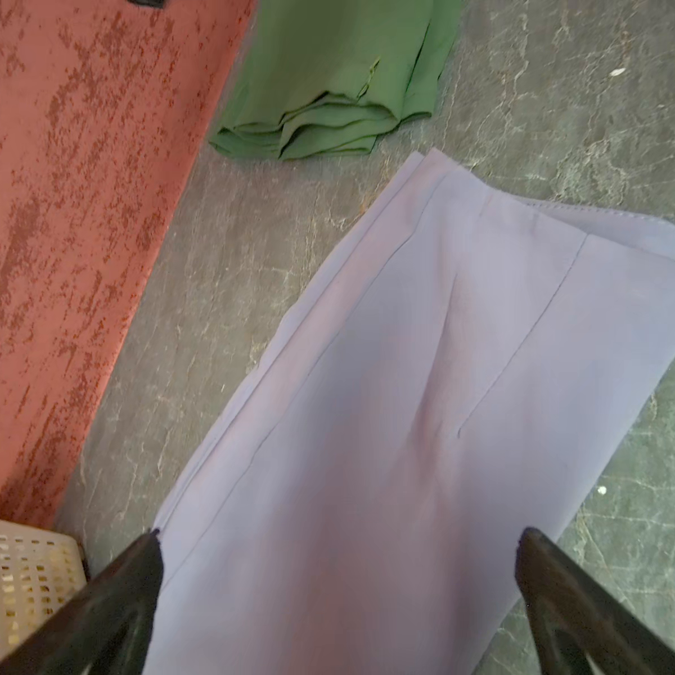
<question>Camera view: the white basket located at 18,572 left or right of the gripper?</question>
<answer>Left.</answer>
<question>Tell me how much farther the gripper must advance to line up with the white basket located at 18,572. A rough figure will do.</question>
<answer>~5 in.</answer>
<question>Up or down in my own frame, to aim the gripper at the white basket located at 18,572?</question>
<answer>Down.</answer>
